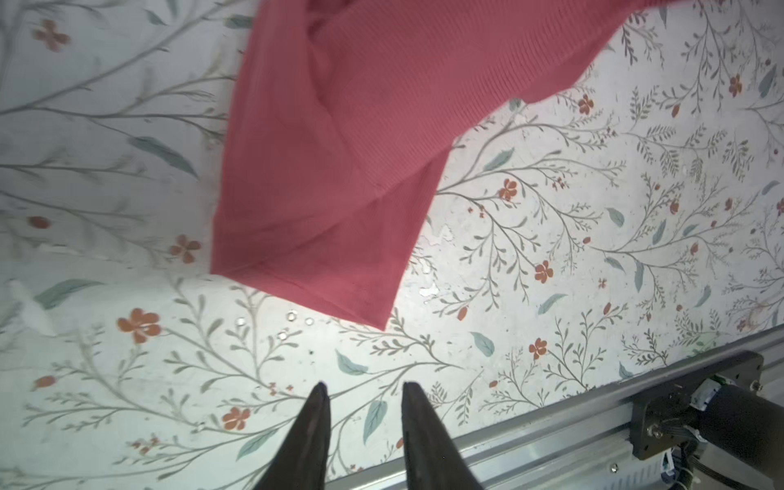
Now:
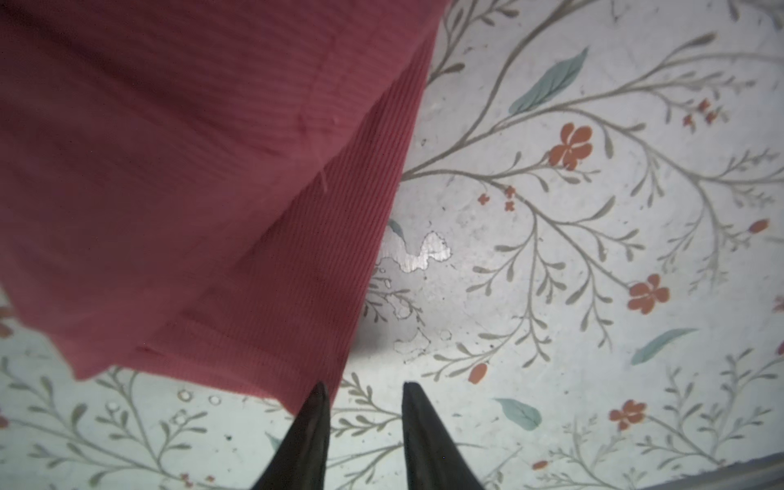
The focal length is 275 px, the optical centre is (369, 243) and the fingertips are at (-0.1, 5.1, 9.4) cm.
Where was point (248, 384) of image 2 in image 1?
[340, 307]
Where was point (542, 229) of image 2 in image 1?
[495, 229]
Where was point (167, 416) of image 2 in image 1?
[274, 332]
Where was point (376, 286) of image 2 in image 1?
[414, 252]
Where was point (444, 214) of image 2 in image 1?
[451, 215]
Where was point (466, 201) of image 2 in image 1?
[462, 210]
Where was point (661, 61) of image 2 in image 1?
[542, 158]
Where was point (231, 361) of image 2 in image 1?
[333, 291]
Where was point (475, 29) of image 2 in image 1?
[470, 131]
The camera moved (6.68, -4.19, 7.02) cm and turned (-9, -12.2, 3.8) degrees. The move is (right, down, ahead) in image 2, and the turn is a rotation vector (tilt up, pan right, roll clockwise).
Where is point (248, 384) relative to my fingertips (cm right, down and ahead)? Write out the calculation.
In image 1: (340, 307)
Lens distortion: small
Without the rotation = (340, 307) rotated by (9, 12.2, -3.8) degrees = (402, 262)
Disparity in x = 402 - 248 = 154 px
Pixels from centre = 402 - 369 = 33 px
Depth = (focal length · move right - pixels from centre · move ahead) / disparity = (275 · 6.68 - 33 · 7.02) / 154 = (1837 - 231.66) / 154 = 1605.34 / 154 = 10.4 cm
Right of the camera ≈ -4.6 cm
Down from the camera ≈ 5.0 cm
Offset = (right, down, depth) - fingertips = (-4.6, 5.0, 10.4) - (-0.1, 5.1, 9.4) = (-4.5, -0.1, 1.0) cm
Between the fingers? maybe
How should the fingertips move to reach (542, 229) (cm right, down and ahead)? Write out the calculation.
In image 1: (495, 229)
Lens distortion: small
Without the rotation = (495, 229) rotated by (9, 12.2, -3.8) degrees = (576, 168)
Disparity in y = 168 - 229 = -61 px
Pixels from centre = 168 - 243 = -75 px
Depth = (focal length · move down - pixels from centre · move ahead) / disparity = (275 · (-4.19) - (-75) · 7.02) / (-61) = (-1152.25 - (-526.5)) / (-61) = -625.75 / (-61) = 10.3 cm
Right of the camera = (x - centre x) · depth / focal length = (542 - 369) · 10.3 / 275 = 6.5 cm
Down from the camera = (y - centre y) · depth / focal length = (229 - 243) · 10.3 / 275 = -0.5 cm
Offset = (right, down, depth) - fingertips = (6.5, -0.5, 10.3) - (-0.1, 5.1, 9.4) = (6.6, -5.6, 0.9) cm
Between the fingers? no
